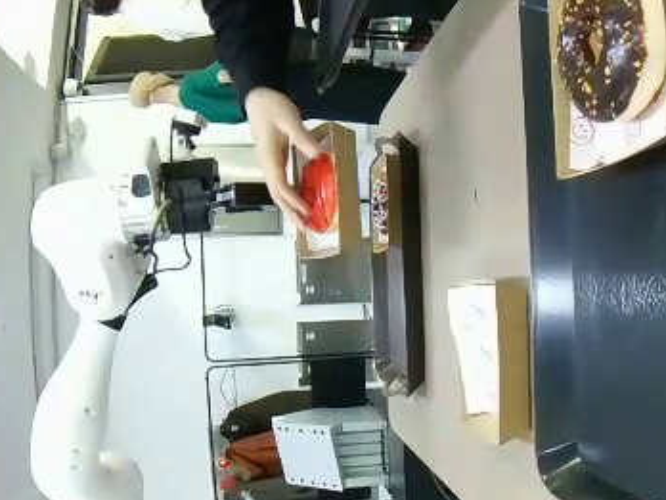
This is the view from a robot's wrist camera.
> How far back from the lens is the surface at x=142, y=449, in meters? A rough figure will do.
4.33
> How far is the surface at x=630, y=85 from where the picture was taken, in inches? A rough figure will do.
13
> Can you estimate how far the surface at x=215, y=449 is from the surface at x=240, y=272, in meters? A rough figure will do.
1.16
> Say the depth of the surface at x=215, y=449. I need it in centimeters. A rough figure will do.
439
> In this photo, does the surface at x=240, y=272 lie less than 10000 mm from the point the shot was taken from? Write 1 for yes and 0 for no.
1
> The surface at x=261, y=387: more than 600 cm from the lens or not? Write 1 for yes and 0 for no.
0
